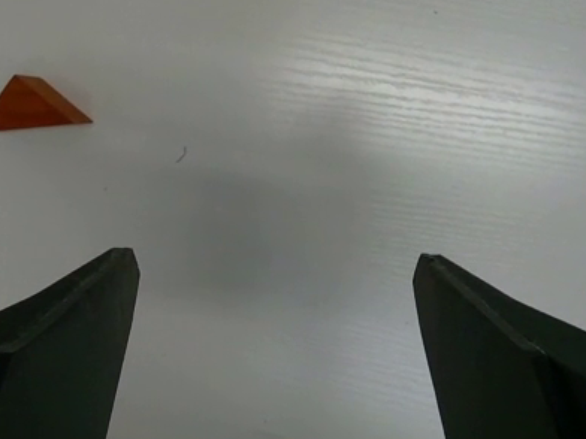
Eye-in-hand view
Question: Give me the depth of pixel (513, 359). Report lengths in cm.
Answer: 8.7

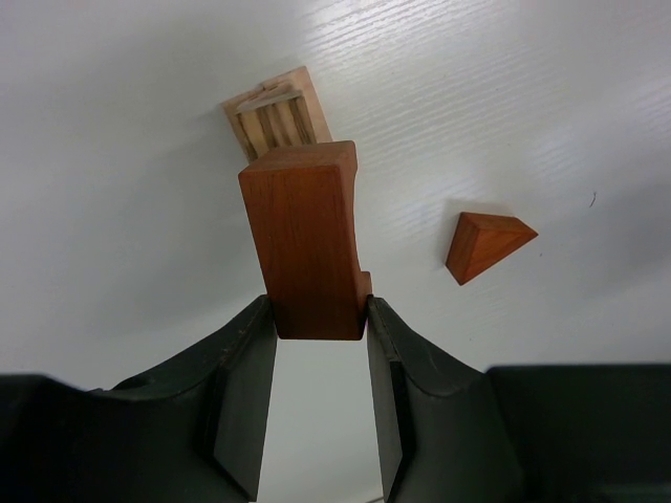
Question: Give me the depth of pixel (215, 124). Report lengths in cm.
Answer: 23.2

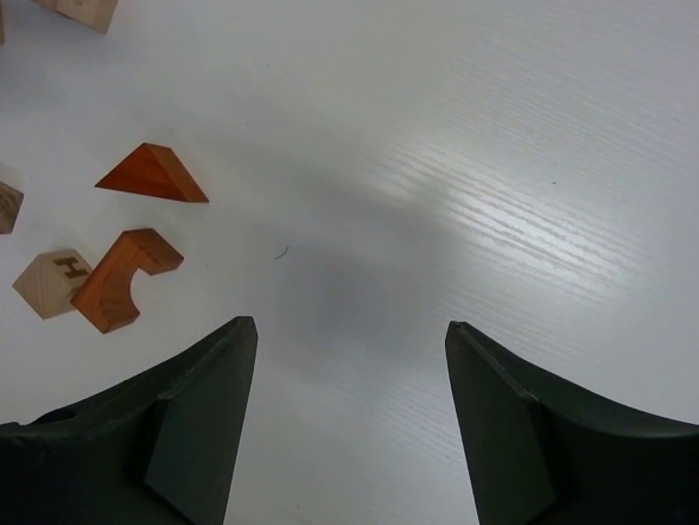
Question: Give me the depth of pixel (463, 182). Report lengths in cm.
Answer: 26.4

